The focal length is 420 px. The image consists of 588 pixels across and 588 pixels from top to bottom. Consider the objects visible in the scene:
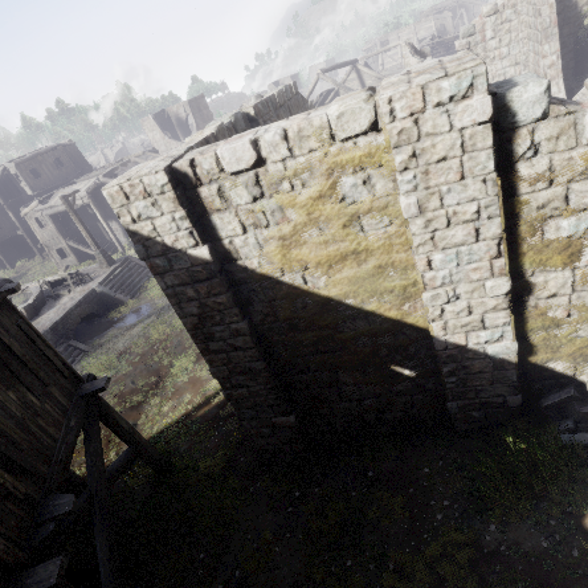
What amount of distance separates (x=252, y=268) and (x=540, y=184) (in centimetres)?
477

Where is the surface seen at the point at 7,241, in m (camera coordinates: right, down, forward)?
(-30.25, -5.35, 46.82)

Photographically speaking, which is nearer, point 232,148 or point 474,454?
point 232,148

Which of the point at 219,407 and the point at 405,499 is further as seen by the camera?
the point at 219,407

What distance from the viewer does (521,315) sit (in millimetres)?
7137

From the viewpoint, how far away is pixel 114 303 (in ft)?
83.6

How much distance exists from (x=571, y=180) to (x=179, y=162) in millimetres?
5874

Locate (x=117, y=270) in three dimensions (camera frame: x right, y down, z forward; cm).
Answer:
(-1092, -135, 2701)

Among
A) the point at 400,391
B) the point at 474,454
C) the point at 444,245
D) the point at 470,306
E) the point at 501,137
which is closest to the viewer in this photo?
the point at 501,137

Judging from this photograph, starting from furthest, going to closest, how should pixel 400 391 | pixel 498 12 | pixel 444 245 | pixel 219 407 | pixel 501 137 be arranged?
pixel 498 12, pixel 219 407, pixel 400 391, pixel 444 245, pixel 501 137

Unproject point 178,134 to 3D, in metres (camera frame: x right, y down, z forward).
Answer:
(-15.00, -20.62, 57.80)

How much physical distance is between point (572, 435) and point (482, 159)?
4.93m

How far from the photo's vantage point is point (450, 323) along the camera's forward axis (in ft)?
23.5

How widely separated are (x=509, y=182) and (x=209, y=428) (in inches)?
438

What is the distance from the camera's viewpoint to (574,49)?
20.8m

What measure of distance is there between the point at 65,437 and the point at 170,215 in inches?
200

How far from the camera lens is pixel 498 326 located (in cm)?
702

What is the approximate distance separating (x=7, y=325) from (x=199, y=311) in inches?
153

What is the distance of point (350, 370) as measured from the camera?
28.2 ft

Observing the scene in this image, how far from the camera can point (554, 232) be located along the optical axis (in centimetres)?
635

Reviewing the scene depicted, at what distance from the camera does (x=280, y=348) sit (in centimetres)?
874

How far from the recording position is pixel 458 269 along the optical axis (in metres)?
6.62

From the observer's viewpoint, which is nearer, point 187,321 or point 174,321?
point 187,321
